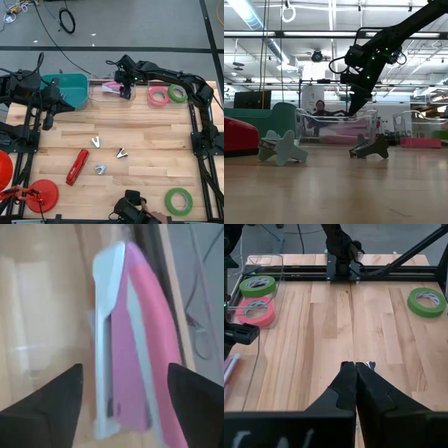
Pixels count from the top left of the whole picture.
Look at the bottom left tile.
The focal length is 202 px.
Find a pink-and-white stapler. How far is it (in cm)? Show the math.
Position in the image: (127, 348)
Endpoints: (95, 345), (178, 344)
Size in pixels = sqrt((178 - 95)**2 + (345 - 344)**2) = 83 px
Physical size ~ 6.6 cm
Distance = focal length * physical size / size in pixels = 202 * 6.6 / 83 = 16.1 cm
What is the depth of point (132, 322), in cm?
15.3
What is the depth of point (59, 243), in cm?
20.7
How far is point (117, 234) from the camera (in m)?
0.221
